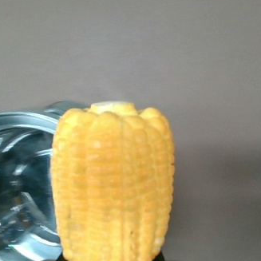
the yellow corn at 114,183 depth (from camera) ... 12 centimeters
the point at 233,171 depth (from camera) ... 41 centimeters
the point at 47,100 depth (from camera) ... 45 centimeters
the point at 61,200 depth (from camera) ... 12 centimeters
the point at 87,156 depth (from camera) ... 12 centimeters
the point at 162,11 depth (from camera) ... 41 centimeters
